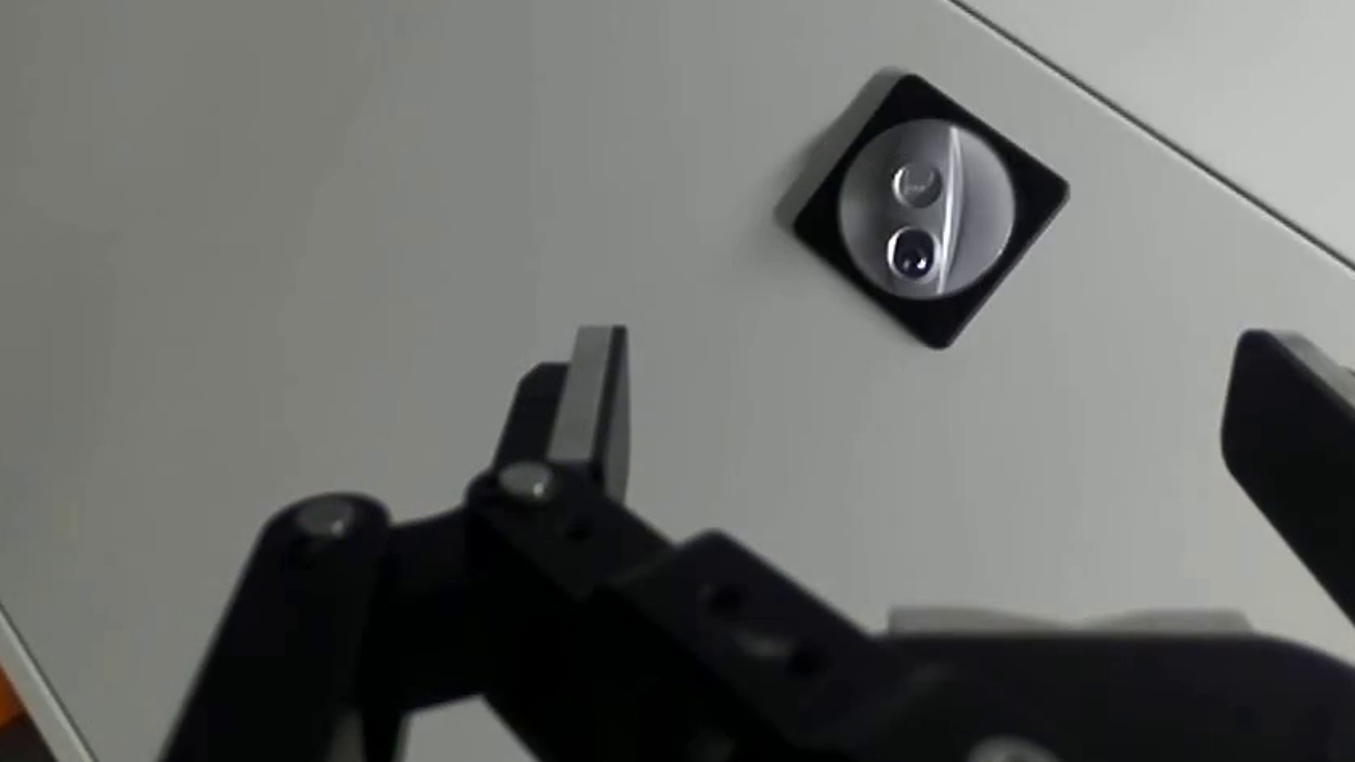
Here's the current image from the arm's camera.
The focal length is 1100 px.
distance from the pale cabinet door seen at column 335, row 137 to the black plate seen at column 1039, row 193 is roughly 38.6 cm
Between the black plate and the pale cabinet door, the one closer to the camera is the black plate.
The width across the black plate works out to 9.6 cm.
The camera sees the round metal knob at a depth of 47.4 cm.
